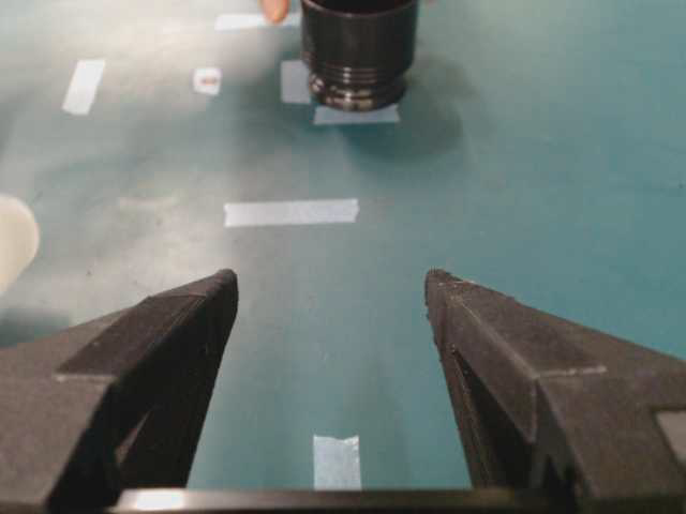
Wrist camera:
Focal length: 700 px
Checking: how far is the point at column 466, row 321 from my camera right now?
About 12.0 cm.
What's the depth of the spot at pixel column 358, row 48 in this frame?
About 40.8 cm.
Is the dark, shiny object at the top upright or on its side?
It seems to be standing upright on its base.
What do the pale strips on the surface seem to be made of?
They seem to be made of tape.
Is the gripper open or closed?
The gripper is open, with a wide gap between its fingers.
